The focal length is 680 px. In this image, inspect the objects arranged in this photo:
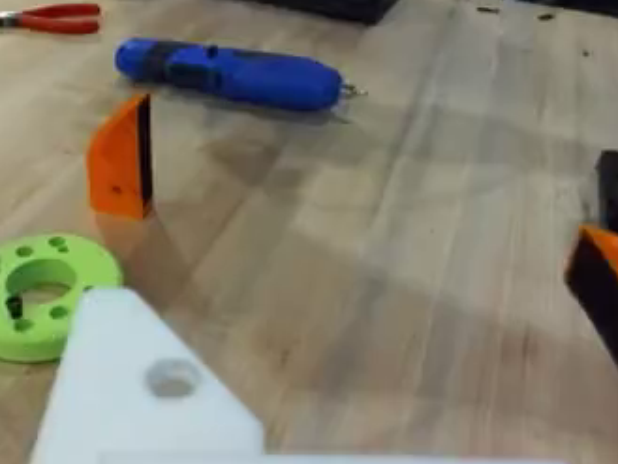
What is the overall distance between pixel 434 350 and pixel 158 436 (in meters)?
0.297

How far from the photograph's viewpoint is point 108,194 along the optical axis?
452 millimetres

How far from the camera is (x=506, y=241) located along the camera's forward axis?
0.489m

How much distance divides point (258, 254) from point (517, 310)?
0.540ft

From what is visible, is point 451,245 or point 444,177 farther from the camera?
point 444,177

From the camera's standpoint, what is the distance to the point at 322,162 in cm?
54.4

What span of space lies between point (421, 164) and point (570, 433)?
9.99 inches

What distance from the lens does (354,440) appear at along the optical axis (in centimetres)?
34.2

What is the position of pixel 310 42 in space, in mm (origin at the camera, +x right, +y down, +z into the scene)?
(1, -206, 741)

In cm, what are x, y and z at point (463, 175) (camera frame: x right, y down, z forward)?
(12.1, -4.5, 55.1)

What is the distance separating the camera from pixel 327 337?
0.394m

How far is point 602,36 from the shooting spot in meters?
0.838

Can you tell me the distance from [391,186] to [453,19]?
0.398 metres

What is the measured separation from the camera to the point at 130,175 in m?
0.441

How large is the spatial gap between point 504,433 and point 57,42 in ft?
1.853

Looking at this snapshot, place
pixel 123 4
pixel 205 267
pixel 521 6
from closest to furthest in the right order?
1. pixel 205 267
2. pixel 123 4
3. pixel 521 6

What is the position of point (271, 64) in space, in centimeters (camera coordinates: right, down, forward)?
(-3.3, -14.4, 58.4)

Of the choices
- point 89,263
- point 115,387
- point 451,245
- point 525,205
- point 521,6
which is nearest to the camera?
point 115,387

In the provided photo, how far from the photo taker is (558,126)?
0.640 meters

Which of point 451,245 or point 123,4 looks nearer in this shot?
point 451,245

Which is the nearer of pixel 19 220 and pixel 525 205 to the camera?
pixel 19 220

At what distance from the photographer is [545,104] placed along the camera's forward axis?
67.3cm
